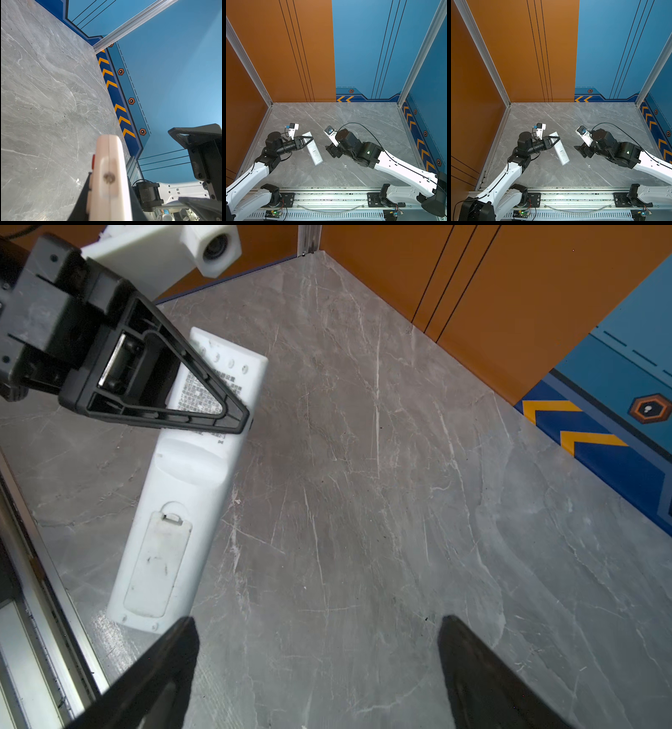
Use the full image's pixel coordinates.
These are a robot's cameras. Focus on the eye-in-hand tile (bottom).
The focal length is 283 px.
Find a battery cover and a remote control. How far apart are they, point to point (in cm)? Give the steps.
Battery cover: pixel (158, 561), depth ≈ 17.3 cm
Remote control: pixel (187, 486), depth ≈ 17.4 cm
Gap across the image ≈ 4.6 cm
Depth gap = 17.4 - 17.3 = 0.1 cm
Straight-line distance = √(gap across the image² + depth gap²) = √(4.6² + 0.1²) = 4.6 cm
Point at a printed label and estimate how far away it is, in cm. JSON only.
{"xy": [201, 393], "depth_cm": 17.1}
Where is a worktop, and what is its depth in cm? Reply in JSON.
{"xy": [410, 486], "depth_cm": 42.8}
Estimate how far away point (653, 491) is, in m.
0.469
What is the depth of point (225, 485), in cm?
17.9
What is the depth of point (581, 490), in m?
0.475
